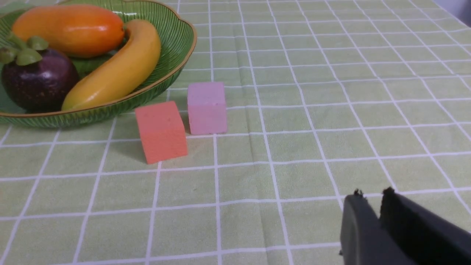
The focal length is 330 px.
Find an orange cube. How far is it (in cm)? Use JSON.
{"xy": [160, 126], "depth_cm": 27.0}
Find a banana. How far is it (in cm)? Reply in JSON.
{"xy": [125, 71], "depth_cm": 33.7}
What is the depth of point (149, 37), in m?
0.380
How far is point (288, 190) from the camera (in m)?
0.267
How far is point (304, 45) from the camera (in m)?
0.440
